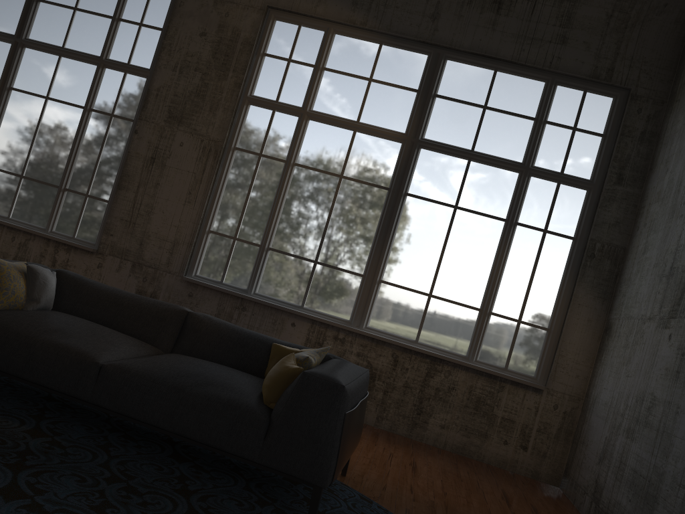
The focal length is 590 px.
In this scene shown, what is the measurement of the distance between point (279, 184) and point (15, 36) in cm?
398

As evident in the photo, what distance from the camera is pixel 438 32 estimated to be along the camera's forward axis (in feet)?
22.3

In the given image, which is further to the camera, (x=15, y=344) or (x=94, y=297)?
(x=94, y=297)

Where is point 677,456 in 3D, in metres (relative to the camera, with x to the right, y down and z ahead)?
(2.24, 1.21, 3.97)

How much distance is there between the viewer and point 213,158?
702 cm

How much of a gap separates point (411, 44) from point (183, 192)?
10.4 ft

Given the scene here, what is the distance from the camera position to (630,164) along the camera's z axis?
640cm

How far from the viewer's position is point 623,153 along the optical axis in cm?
642

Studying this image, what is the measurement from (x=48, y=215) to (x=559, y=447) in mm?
6547

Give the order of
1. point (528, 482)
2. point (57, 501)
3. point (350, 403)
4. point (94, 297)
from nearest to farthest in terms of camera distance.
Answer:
1. point (57, 501)
2. point (350, 403)
3. point (94, 297)
4. point (528, 482)

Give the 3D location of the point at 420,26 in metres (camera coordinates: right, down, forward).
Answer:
(0.90, -2.87, 6.81)

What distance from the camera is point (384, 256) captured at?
6.71 m

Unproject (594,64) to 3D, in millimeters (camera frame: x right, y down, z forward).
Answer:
(2773, -2328, 6528)

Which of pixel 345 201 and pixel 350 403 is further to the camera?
pixel 345 201

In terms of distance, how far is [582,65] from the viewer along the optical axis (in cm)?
654

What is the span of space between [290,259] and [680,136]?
4.19m

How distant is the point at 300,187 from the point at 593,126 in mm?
3336

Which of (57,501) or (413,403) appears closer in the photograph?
(57,501)

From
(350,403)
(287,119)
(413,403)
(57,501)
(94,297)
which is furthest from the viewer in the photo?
(287,119)

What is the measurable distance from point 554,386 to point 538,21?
13.2ft

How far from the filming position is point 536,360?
6.45 metres

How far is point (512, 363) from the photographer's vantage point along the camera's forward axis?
6476mm

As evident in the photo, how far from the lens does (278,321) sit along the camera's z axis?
677 cm
